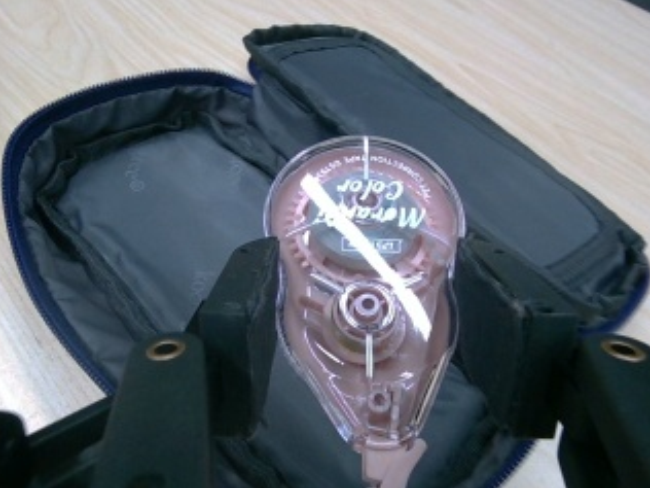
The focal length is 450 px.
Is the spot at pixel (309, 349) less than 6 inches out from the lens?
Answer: Yes.
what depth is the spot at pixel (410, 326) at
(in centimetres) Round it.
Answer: 9 centimetres.
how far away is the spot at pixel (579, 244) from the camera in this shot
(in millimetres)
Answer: 185 millimetres.
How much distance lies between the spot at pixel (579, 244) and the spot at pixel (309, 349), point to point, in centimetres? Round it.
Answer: 15 centimetres.
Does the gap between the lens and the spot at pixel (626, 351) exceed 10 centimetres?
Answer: No.
